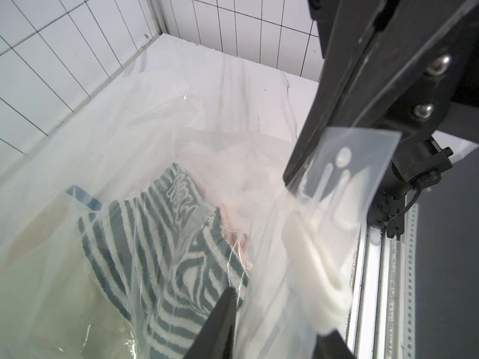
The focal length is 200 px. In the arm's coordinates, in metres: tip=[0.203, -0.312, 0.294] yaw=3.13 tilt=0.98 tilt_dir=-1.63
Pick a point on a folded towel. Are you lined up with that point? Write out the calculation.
Folded towel: pixel (165, 248)
Going straight down, the gripper lands at: (246, 298)
Offset right in the picture ≈ -0.146 m
Offset up in the picture ≈ 0.072 m
Picture right, in the arm's axes = (cos(yaw), sin(yaw)) = (cos(3.13), sin(3.13)) = (-1.000, 0.012)
Picture up, in the arm's axes = (-sin(yaw), cos(yaw)) = (-0.012, -1.000)
Move = offset right × picture right + offset up × picture up = -0.146 × (-1.000, 0.012) + 0.072 × (-0.012, -1.000) = (0.145, -0.074) m
New position = tip + move = (0.203, -0.312) + (0.145, -0.074) = (0.348, -0.386) m
Length of the move = √(0.145² + (-0.074)²) = 0.163 m
Lined up (within 0.02 m)? 0.163 ≥ 0.02, so no
